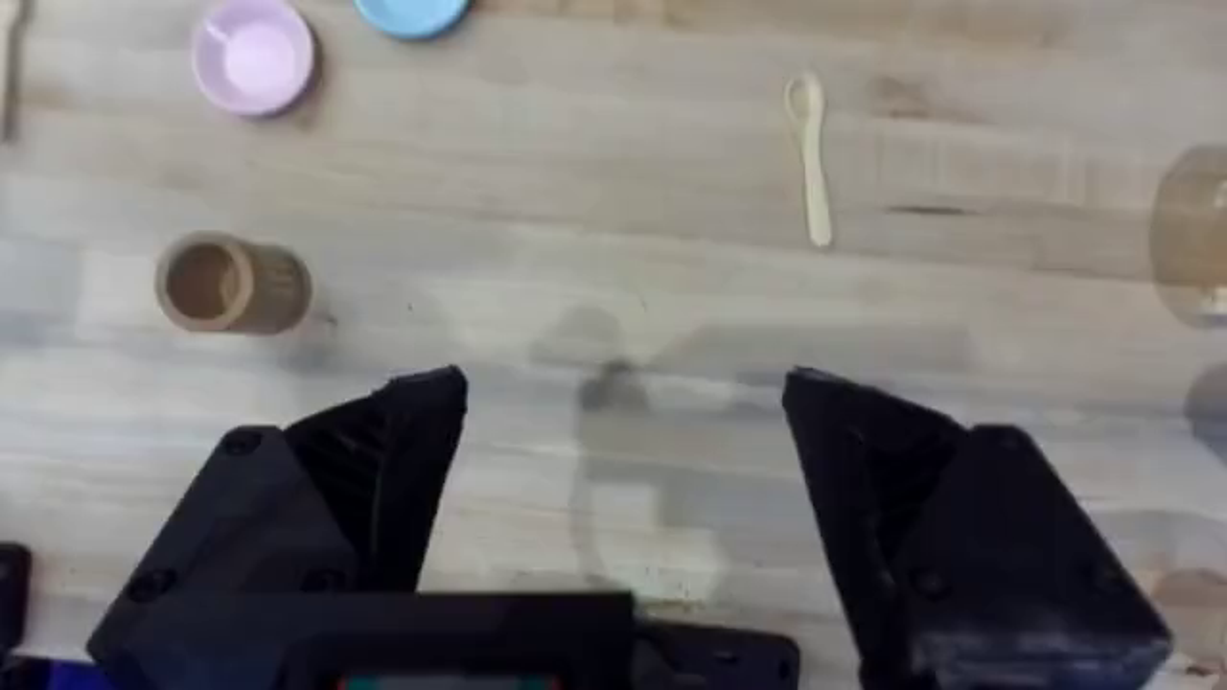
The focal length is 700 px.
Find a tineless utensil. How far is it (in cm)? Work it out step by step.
Pixel: (815, 154)
Edge pixels: (803, 73), (813, 244)
Span in pixels = sqrt((813 - 803)**2 + (244 - 73)**2) = 171 px
Physical span ~ 11.0 cm
Depth = focal length * physical span / span in pixels = 700 * 11.0 / 171 = 45.0 cm
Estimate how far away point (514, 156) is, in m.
0.452
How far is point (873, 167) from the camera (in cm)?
44.6
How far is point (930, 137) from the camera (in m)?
0.446
